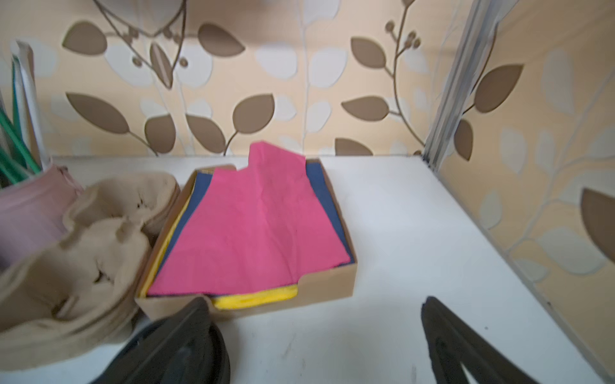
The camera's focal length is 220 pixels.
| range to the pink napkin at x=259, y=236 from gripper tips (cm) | 15.2 |
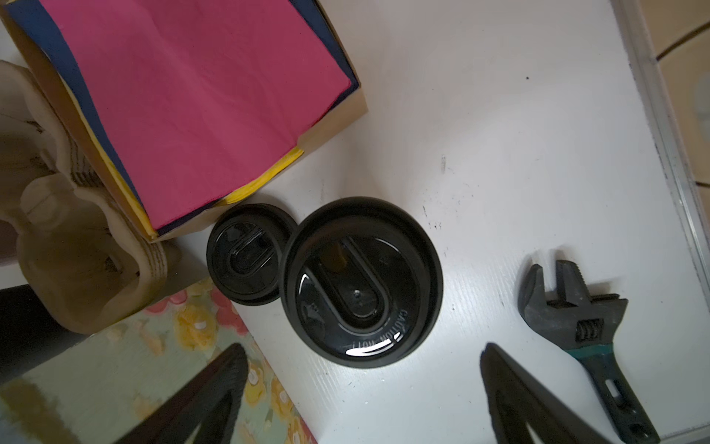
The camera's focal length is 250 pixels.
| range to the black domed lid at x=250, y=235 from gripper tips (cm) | 16.7 |
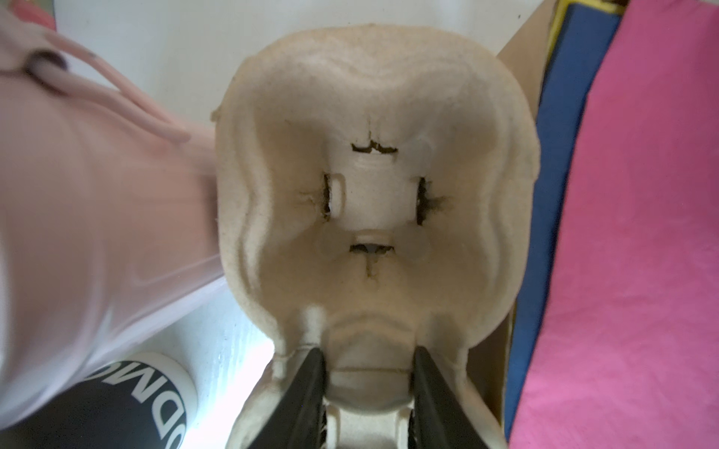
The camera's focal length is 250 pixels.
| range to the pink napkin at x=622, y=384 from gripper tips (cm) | 10.4 |
